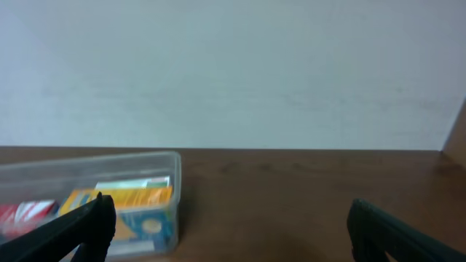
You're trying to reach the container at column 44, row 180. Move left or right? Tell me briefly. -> Easy: left.
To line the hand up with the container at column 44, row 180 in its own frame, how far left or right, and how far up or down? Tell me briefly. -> You'd move 30.6 cm to the left and 16.3 cm down.
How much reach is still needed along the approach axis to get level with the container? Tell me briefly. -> 23.9 cm from the fingertips.
